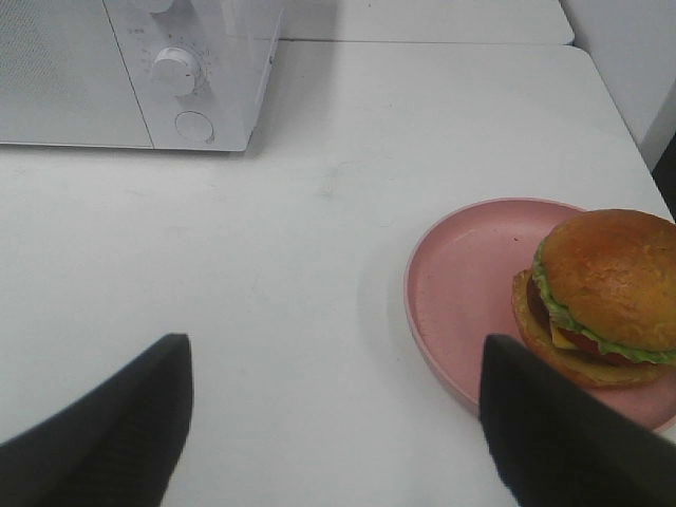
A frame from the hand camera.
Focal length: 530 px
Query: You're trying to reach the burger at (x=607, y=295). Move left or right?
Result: right
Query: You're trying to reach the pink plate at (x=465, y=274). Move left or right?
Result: right
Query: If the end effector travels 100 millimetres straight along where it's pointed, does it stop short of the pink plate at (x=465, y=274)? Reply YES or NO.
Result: YES.
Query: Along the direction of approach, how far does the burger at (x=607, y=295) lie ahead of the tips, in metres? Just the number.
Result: 0.179
